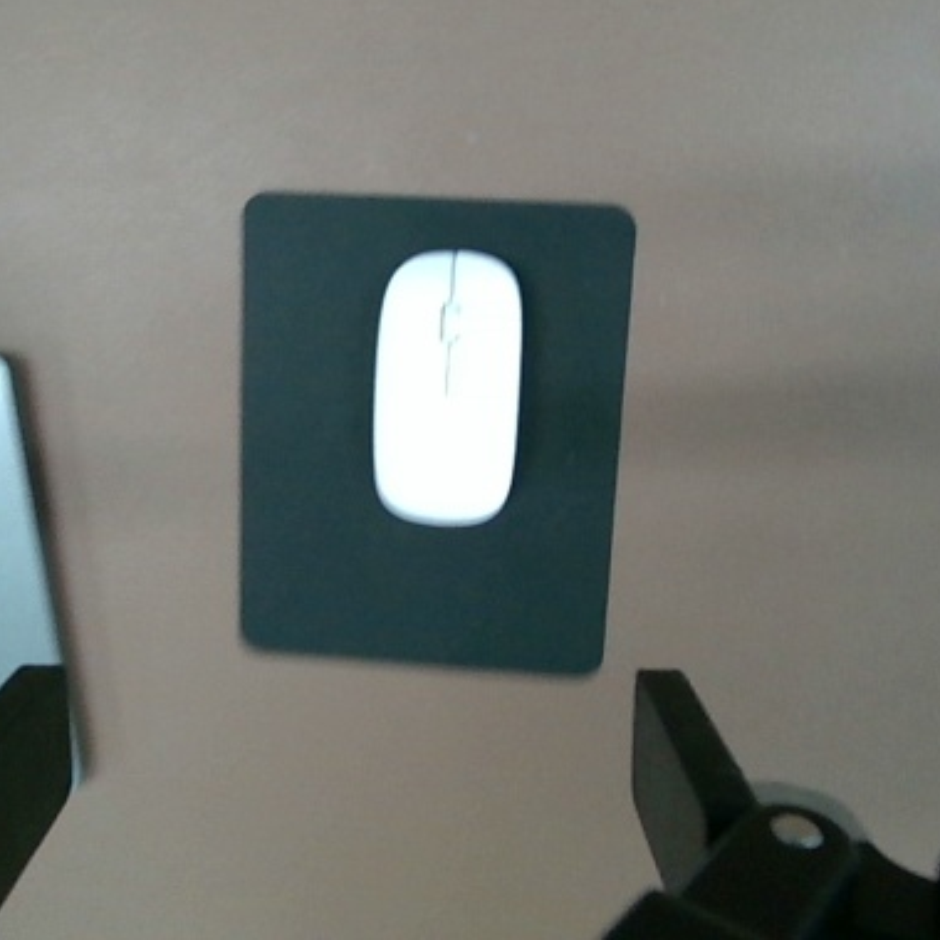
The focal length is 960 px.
> The white mouse seen at (x=448, y=335): offset from the fingertips, in the hand frame? Use metres. Number only. Count right and up and forward as positive.
+0.025, +0.052, +0.224
